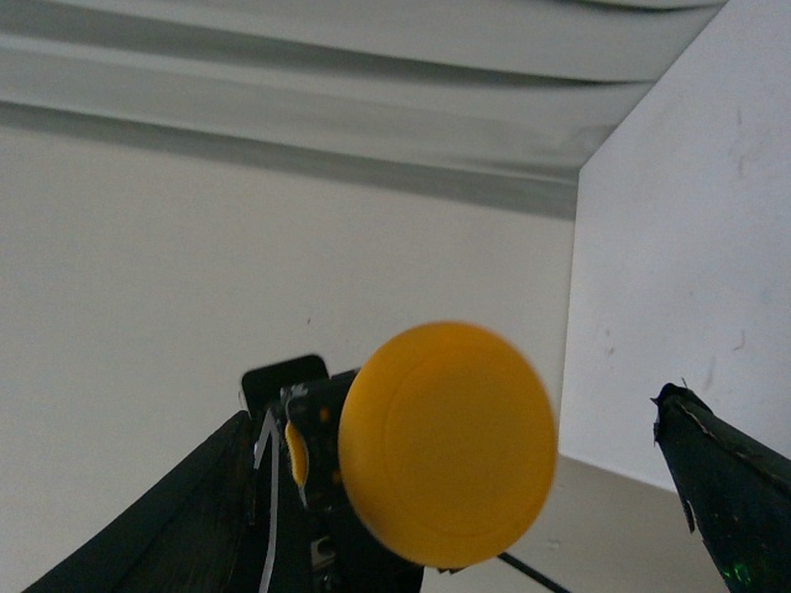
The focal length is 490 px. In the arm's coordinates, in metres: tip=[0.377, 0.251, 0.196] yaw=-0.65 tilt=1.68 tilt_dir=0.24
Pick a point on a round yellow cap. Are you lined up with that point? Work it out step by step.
Round yellow cap: pixel (445, 437)
Going straight down, the gripper lands at: (434, 412)
Offset right in the picture ≈ -0.002 m
Offset up in the picture ≈ -0.020 m
Picture right, in the arm's axes = (cos(yaw), sin(yaw)) = (cos(-0.65), sin(-0.65)) = (0.796, -0.605)
Picture up, in the arm's axes = (-sin(yaw), cos(yaw)) = (0.605, 0.796)
Move = offset right × picture right + offset up × picture up = -0.002 × (0.796, -0.605) + (-0.020) × (0.605, 0.796) = (-0.014, -0.015) m
Target = tip + move = (0.377, 0.251) + (-0.014, -0.015) = (0.363, 0.236) m
Distance to move = √((-0.014)² + (-0.015)²) = 0.021 m
Lined up (within 0.02 m)? 0.021 ≥ 0.02, so no
